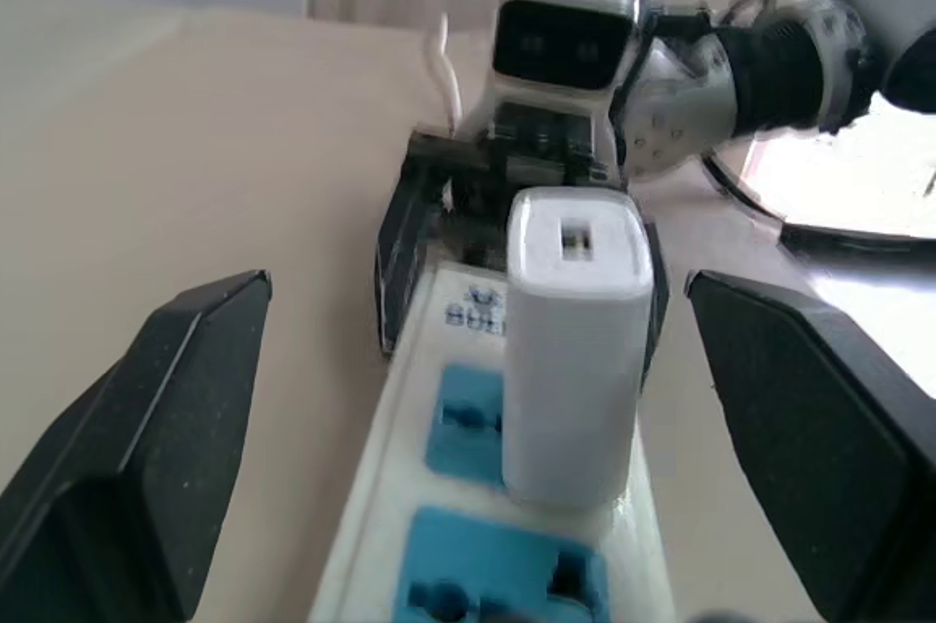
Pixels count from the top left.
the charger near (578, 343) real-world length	0.059 m
